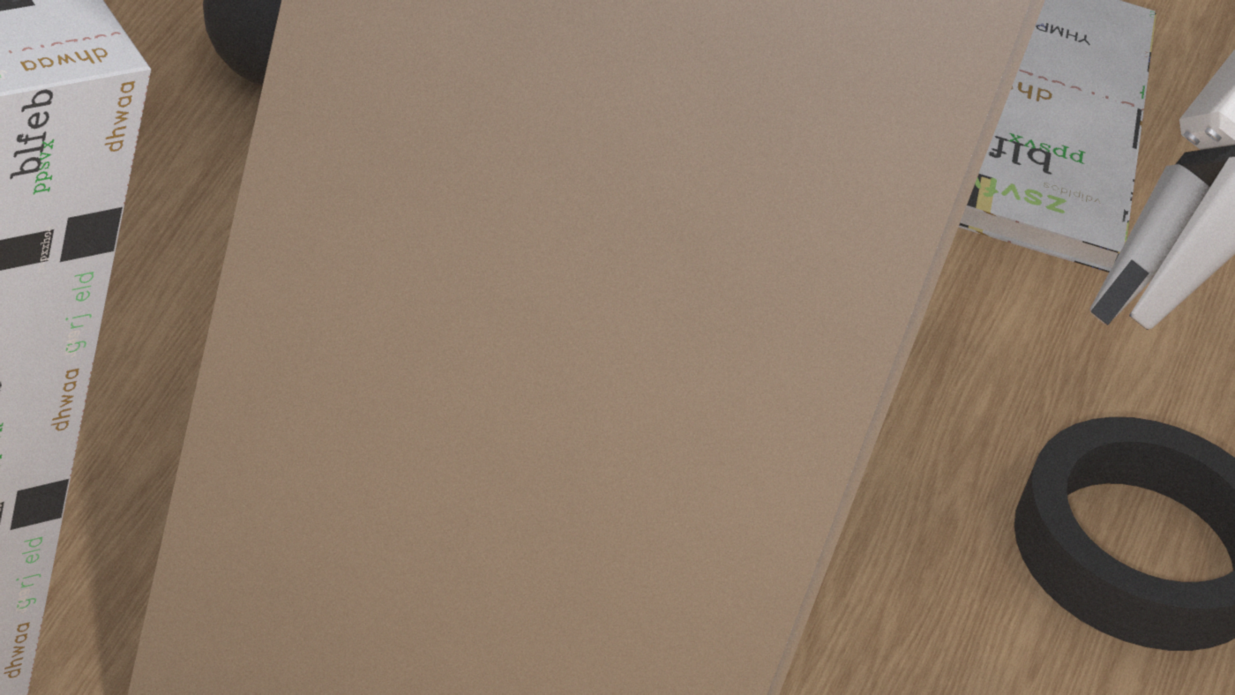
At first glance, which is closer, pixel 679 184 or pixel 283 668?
pixel 679 184

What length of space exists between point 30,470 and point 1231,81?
1.368ft

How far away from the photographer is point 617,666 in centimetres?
125.8

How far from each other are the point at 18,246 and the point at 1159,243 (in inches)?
13.49

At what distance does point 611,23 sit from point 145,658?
32.5cm

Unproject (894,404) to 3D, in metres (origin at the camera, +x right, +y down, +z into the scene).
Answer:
(0.111, 0.023, 1.592)

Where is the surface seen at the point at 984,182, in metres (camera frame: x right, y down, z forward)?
(0.156, -0.070, 1.692)

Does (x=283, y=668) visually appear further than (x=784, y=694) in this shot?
No

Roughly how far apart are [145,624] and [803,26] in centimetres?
35.0

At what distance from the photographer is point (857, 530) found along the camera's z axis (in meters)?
1.53

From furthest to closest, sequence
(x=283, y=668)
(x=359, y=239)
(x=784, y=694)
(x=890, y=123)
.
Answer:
(x=784, y=694) > (x=283, y=668) > (x=359, y=239) > (x=890, y=123)

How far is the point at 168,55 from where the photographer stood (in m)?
1.65

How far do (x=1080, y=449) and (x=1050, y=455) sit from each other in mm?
14

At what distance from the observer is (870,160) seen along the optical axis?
111.1cm

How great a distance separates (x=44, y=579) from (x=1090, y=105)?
2.013ft

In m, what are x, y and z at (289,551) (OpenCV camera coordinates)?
(-0.105, 0.065, 1.269)

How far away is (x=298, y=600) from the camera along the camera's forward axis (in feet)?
4.20

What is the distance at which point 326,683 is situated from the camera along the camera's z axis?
130.1 cm

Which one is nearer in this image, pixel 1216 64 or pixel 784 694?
pixel 784 694

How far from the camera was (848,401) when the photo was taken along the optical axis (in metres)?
1.17

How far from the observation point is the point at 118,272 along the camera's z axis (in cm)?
154.3

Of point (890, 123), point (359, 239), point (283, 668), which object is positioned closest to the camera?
point (890, 123)

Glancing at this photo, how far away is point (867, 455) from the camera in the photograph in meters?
1.18
